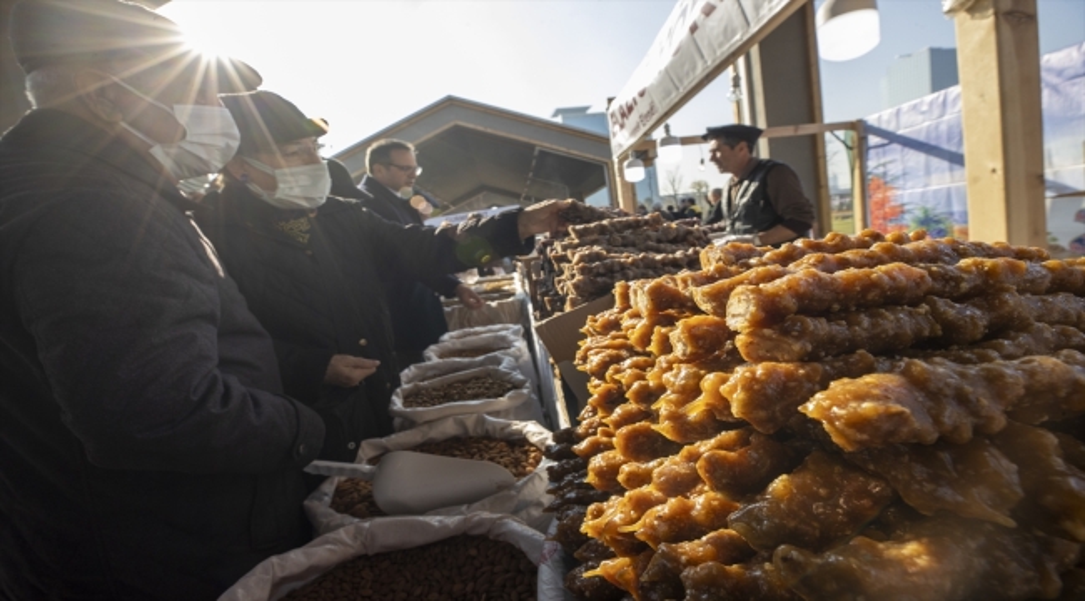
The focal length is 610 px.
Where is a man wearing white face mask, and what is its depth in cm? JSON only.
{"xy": [331, 264], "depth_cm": 163.9}
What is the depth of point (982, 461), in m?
0.548
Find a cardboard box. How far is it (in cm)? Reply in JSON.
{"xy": [570, 341], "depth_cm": 133.2}
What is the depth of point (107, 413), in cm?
90.8
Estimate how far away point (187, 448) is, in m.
0.975
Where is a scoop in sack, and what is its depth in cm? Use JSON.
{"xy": [423, 479], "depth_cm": 123.6}
